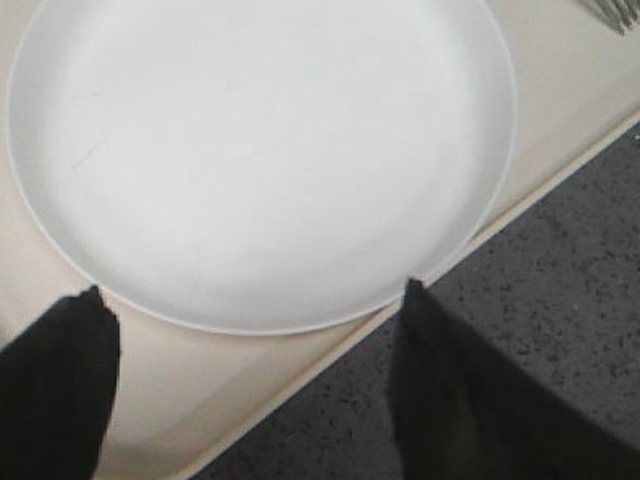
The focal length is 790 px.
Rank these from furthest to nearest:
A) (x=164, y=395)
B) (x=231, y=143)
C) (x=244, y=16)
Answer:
(x=244, y=16), (x=231, y=143), (x=164, y=395)

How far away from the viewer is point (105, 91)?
0.30 m

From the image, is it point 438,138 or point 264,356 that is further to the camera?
point 438,138

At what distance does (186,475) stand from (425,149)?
14.1cm

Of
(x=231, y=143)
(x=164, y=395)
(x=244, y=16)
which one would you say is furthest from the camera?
(x=244, y=16)

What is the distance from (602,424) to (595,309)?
0.122 ft

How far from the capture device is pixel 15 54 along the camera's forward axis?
0.28 meters

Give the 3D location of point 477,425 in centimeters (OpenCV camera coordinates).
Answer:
(1.7, 2.0, 9.1)

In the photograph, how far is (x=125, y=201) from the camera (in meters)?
0.28

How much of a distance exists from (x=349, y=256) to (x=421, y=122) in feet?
0.20

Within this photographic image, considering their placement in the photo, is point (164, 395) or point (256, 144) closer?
point (164, 395)

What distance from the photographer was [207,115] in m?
0.30

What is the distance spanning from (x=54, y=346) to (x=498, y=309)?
0.20 m

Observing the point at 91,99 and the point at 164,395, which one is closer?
the point at 164,395

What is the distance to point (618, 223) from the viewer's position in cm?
28.9

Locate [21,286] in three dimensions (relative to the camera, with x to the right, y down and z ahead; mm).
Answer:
(-103, 16, 271)

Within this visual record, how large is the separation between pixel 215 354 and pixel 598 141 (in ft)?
0.52

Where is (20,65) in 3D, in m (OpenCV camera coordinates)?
(-0.111, -0.065, 0.283)

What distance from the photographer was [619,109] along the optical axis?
0.31 metres

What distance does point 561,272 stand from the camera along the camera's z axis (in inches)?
11.09

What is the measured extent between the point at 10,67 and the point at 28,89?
0.03m

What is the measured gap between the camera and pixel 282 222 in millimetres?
283

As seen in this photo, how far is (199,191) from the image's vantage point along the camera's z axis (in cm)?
28.6
